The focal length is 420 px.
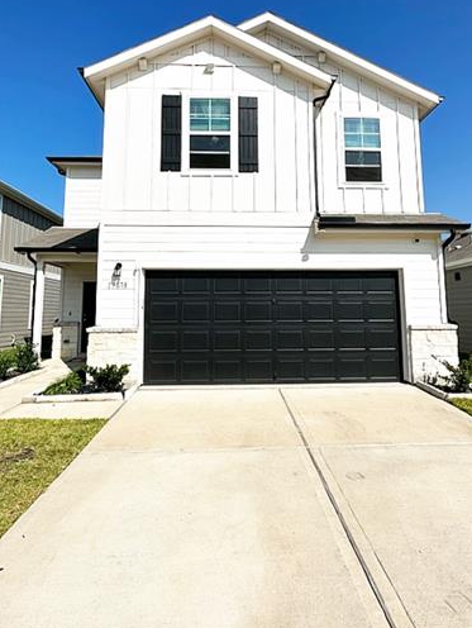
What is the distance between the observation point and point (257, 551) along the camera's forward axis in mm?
3210

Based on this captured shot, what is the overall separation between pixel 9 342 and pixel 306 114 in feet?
47.0

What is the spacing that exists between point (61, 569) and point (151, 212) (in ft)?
23.1

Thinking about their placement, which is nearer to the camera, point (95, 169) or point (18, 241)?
point (95, 169)

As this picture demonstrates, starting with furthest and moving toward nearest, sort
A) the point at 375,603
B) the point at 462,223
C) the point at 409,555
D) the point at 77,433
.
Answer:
the point at 462,223, the point at 77,433, the point at 409,555, the point at 375,603

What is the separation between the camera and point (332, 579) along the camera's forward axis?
2.88 meters

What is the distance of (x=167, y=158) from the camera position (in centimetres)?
890

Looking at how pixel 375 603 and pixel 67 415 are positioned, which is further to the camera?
pixel 67 415

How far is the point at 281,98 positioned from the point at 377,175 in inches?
111

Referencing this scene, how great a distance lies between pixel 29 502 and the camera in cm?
397

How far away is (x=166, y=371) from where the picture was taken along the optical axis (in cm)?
904

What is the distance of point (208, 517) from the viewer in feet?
12.1

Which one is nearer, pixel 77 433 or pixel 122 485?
pixel 122 485

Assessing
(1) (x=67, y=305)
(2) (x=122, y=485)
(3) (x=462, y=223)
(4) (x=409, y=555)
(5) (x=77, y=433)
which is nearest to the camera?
(4) (x=409, y=555)

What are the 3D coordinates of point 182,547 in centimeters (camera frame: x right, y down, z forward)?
(-38, 167, 329)

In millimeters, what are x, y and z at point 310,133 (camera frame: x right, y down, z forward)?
(1680, -4067, 9056)

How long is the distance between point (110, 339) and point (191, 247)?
2506 millimetres

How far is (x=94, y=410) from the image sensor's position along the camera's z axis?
711cm

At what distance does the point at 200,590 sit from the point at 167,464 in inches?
83.4

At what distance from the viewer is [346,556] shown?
3.12m

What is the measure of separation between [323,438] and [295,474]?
121 cm

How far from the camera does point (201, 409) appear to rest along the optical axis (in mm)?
7150

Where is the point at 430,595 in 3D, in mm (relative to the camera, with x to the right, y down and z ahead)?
(1174, 1666, 2711)
